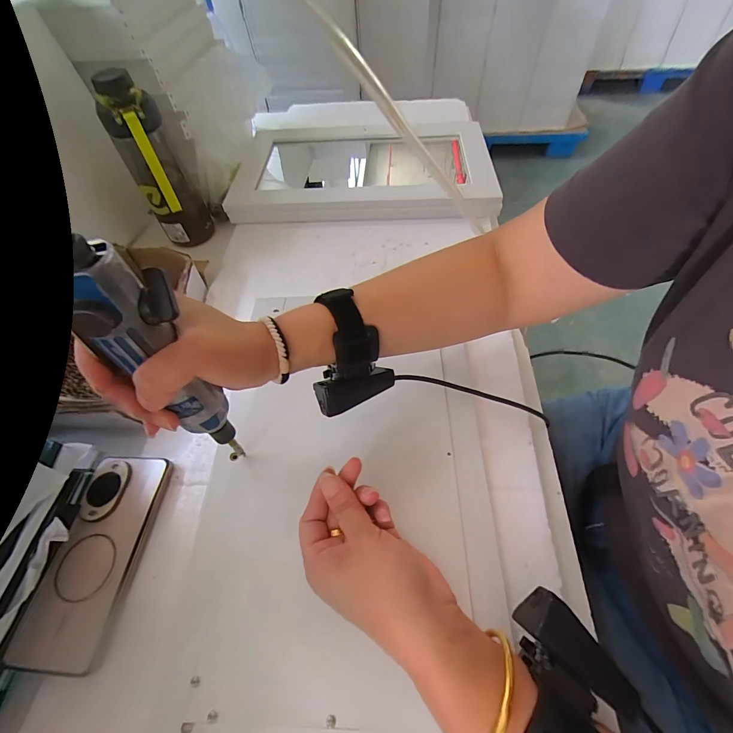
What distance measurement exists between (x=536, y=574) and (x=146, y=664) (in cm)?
30.4

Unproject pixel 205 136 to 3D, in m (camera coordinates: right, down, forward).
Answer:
(-0.263, -0.375, 0.584)

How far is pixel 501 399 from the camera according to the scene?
0.355 m

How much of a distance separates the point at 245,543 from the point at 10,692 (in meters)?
0.200

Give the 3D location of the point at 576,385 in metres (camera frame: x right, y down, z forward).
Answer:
(0.777, 0.070, 1.323)

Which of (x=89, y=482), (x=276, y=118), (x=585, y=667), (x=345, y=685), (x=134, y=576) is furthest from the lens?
(x=276, y=118)

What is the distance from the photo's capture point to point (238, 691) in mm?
248

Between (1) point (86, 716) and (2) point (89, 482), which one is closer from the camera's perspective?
(1) point (86, 716)

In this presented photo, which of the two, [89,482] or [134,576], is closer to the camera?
[134,576]

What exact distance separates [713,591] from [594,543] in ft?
0.570

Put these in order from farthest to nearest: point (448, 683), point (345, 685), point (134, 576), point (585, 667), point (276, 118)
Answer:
point (276, 118), point (134, 576), point (345, 685), point (585, 667), point (448, 683)

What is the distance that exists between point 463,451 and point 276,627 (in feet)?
0.679

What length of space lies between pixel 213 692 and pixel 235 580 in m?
0.067

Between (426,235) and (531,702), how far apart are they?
51.9cm

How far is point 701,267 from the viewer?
204 millimetres

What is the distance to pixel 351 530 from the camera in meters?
0.233

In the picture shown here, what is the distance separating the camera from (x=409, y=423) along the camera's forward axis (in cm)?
34.4

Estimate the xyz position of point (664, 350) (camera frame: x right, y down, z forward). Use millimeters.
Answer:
(182, -10, 218)

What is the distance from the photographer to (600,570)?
34.1cm

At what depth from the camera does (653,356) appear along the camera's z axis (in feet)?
0.744

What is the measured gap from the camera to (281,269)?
1.717 ft

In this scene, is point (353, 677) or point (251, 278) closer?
point (353, 677)

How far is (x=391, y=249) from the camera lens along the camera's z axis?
52.9 centimetres
